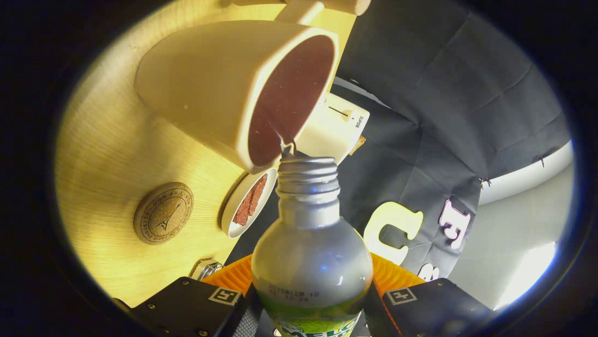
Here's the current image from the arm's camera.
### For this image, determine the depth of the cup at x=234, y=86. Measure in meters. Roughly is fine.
0.05

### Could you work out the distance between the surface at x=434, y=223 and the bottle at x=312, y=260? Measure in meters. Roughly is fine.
1.04

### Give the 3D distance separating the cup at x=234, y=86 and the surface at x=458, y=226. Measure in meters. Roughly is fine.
1.34

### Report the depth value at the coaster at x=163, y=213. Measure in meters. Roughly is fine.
0.15

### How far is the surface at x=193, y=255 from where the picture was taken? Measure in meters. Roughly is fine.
0.27

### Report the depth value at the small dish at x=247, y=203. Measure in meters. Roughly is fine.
0.38

